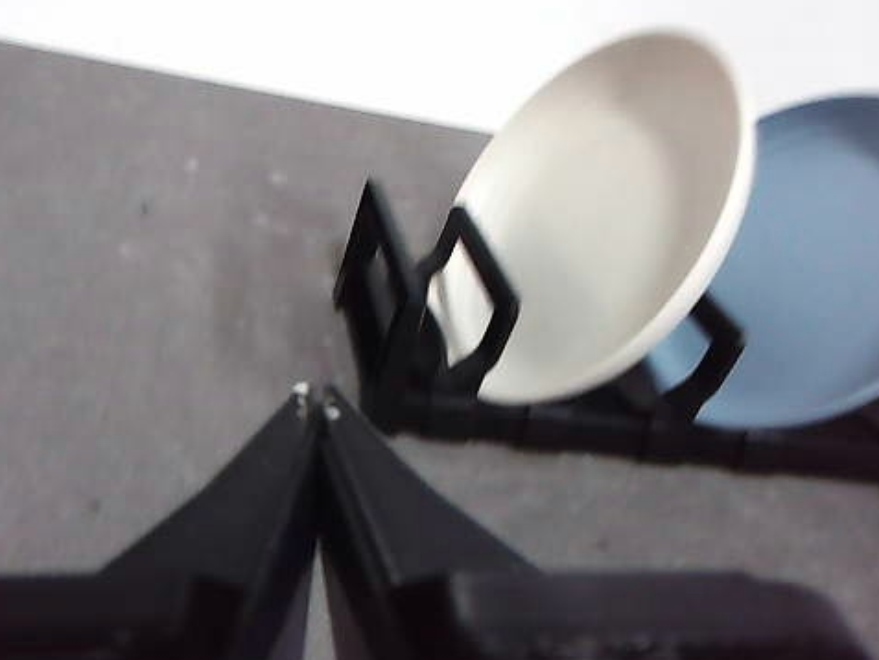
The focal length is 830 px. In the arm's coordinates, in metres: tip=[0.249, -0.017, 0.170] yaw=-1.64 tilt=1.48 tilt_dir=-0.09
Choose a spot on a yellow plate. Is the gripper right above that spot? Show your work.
Yellow plate: at (607, 218)
Going straight down, the gripper lands: below the image
Offset right in the image ~ 0.164 m
Offset up in the image ~ 0.281 m
Image right, in the arm's axes = (cos(yaw), sin(yaw)) = (cos(-1.64), sin(-1.64)) = (-0.069, -0.998)
Image up, in the arm's axes = (-sin(yaw), cos(yaw)) = (0.998, -0.069)
Move = offset right * image right + offset up * image up = 0.164 * (-0.069, -0.998) + 0.281 * (0.998, -0.069) = (0.269, -0.183) m
Target = tip + move = (0.249, -0.017) + (0.269, -0.183) = (0.518, -0.200) m
Distance to move = sqrt(0.269**2 + (-0.183)**2) = 0.325 m
Lined up (within 0.02 m)? 0.325 >= 0.02, so no
